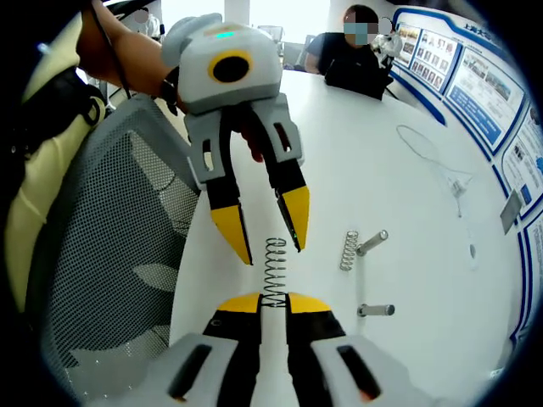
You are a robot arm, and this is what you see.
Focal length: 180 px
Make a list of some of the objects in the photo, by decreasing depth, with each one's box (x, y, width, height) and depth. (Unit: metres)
1. black laptop: [325, 59, 67, 41]; 0.442 m
2. metal bolt: [356, 230, 33, 26]; 0.203 m
3. metal bolt: [357, 304, 38, 13]; 0.168 m

